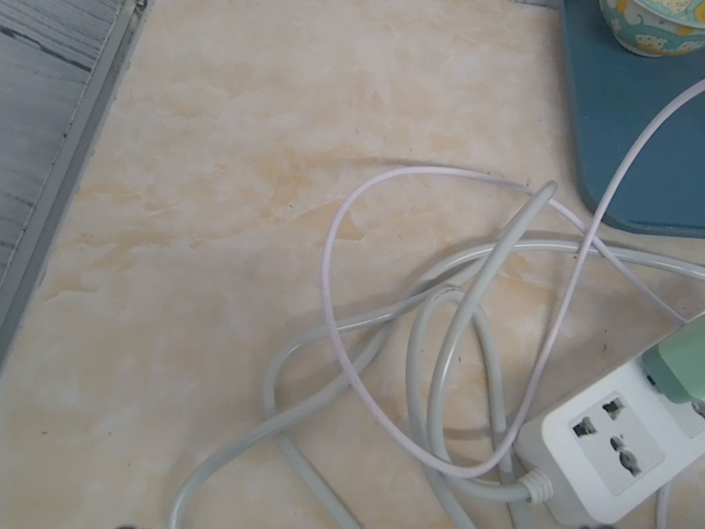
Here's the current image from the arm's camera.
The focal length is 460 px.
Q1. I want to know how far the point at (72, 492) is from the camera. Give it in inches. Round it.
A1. Roughly 8 inches.

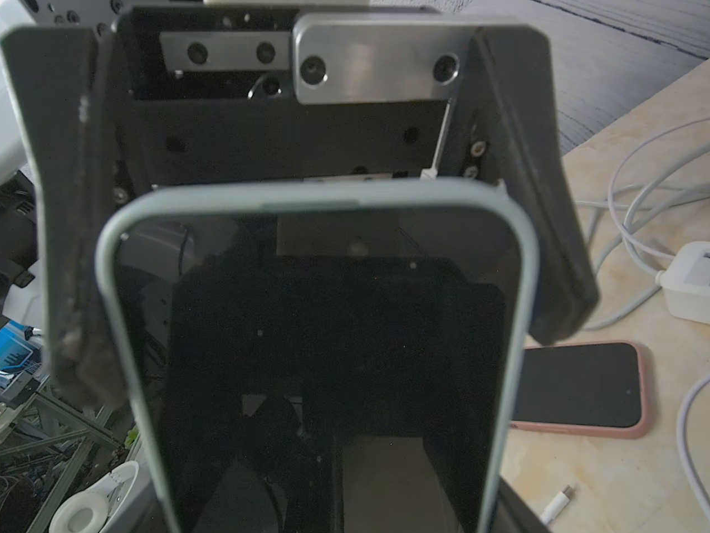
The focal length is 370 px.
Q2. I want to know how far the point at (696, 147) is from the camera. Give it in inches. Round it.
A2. Roughly 16 inches.

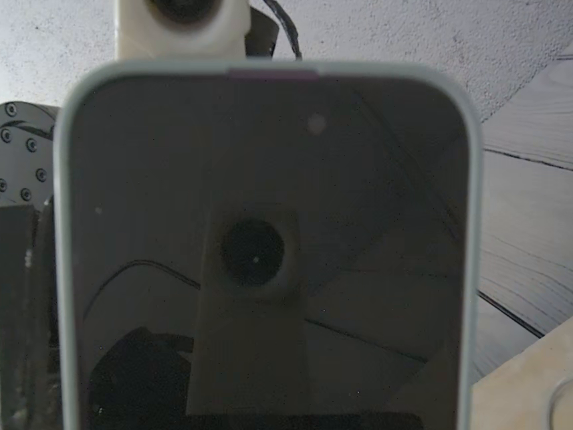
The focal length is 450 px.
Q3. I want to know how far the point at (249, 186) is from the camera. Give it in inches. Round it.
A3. Roughly 3 inches.

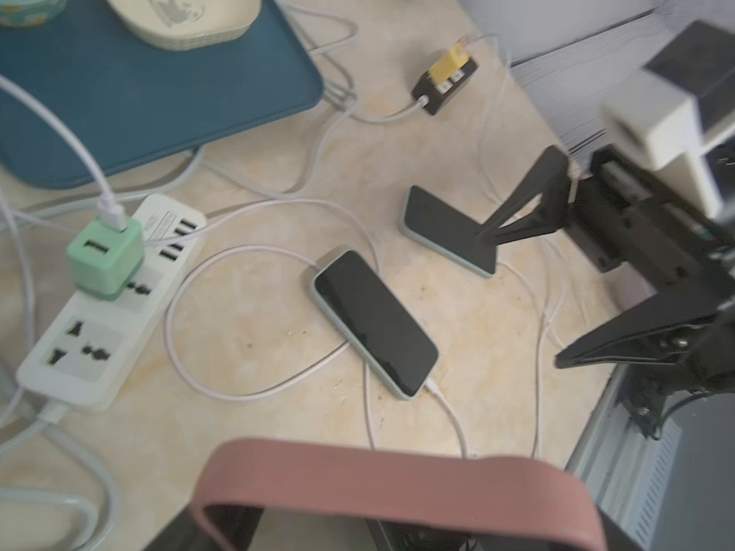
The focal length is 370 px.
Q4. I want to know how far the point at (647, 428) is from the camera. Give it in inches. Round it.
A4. Roughly 19 inches.

